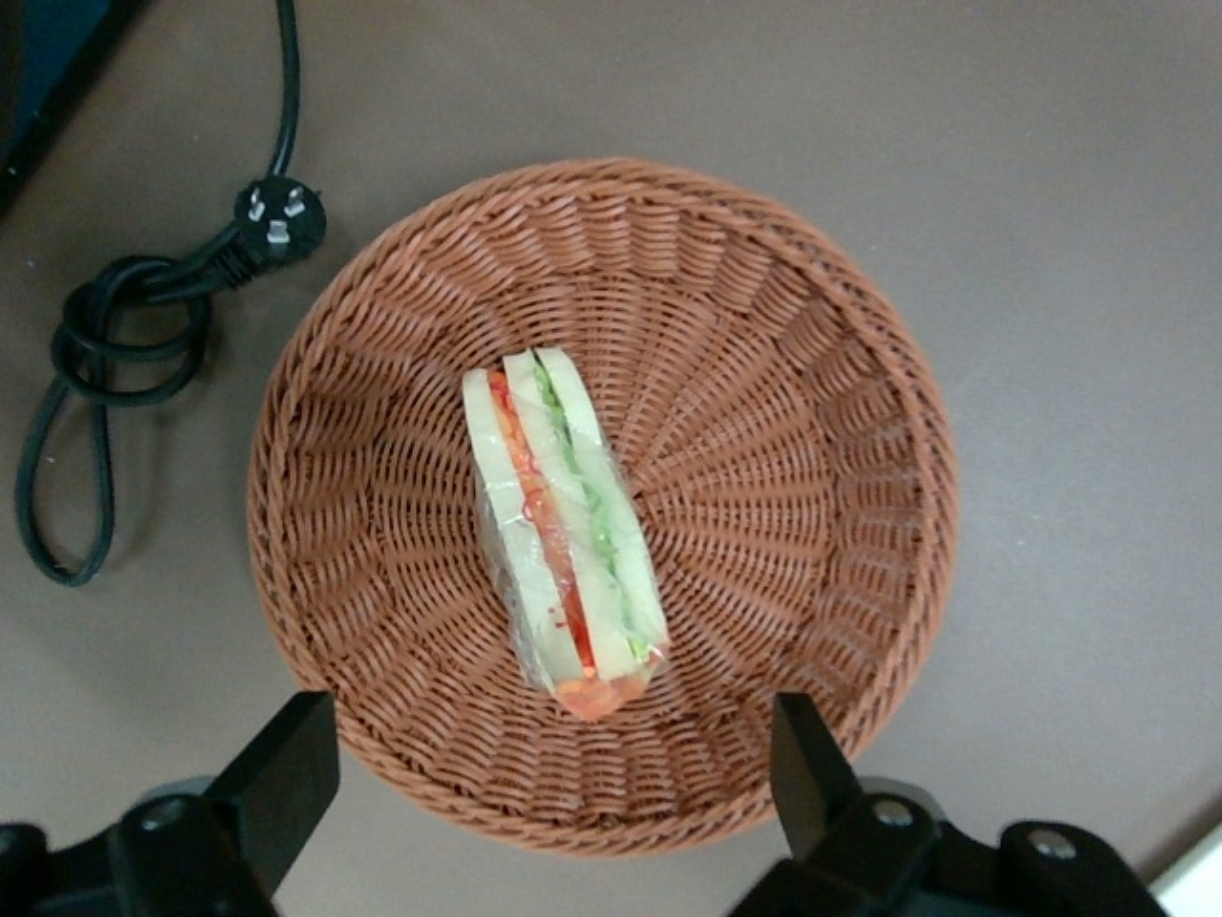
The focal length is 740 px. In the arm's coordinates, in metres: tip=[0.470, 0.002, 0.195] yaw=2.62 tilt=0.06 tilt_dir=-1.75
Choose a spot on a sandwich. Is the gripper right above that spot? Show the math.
Sandwich: pixel (566, 545)
Spot straight below the gripper: (582, 601)
Offset right in the picture ≈ -0.006 m
Offset up in the picture ≈ 0.015 m
Picture right, in the arm's axes = (cos(yaw), sin(yaw)) = (cos(2.62), sin(2.62)) = (-0.867, 0.498)
Picture up, in the arm's axes = (-sin(yaw), cos(yaw)) = (-0.498, -0.867)
Move = offset right · picture right + offset up · picture up = -0.006 · (-0.867, 0.498) + 0.015 · (-0.498, -0.867) = (-0.002, -0.016) m
Target = tip + move = (0.470, 0.002) + (-0.002, -0.016) = (0.468, -0.014) m
Distance to move = √((-0.002)² + (-0.016)²) = 0.016 m
Lined up (within 0.02 m)? 0.016 < 0.02, so yes
